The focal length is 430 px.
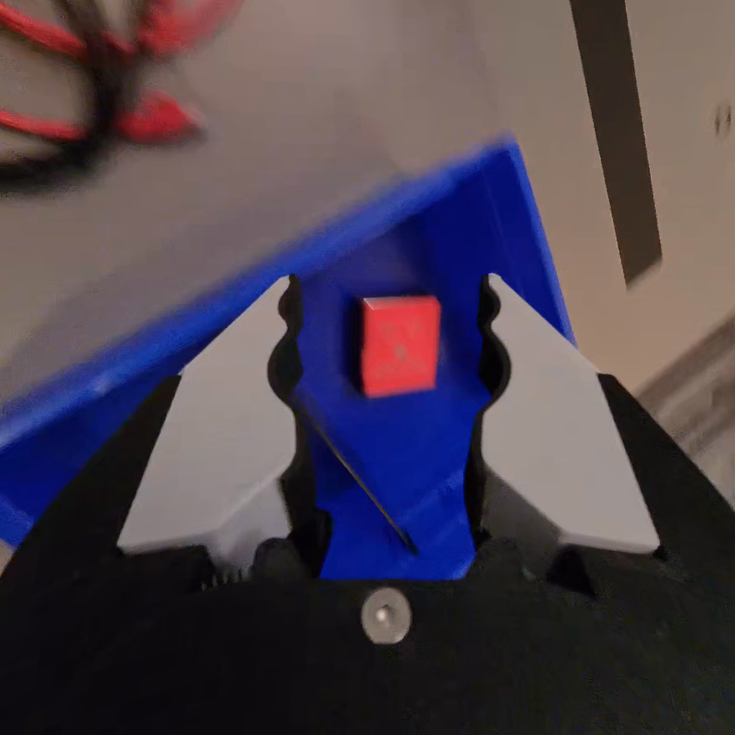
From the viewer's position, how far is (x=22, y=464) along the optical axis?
0.243m

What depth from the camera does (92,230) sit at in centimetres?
22.6

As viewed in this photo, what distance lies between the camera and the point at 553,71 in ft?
0.887

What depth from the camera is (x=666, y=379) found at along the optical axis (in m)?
1.590

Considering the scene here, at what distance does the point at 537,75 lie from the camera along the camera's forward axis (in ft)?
0.878

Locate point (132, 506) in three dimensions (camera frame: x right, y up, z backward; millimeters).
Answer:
(-35, -20, -70)

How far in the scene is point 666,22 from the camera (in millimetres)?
283

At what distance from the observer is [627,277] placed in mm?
369

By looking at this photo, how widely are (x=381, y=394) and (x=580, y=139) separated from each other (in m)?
0.246

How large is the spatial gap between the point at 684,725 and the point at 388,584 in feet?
0.104

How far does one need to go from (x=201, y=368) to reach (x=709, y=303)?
51.9cm

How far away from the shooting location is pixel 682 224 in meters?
0.368

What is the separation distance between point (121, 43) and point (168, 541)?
0.784 feet

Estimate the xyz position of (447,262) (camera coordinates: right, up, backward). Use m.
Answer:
(0.057, 0.075, -0.286)

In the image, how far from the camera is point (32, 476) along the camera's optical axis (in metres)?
0.244

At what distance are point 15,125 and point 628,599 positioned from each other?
0.274 m

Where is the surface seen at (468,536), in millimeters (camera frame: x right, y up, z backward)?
(67, -105, -285)
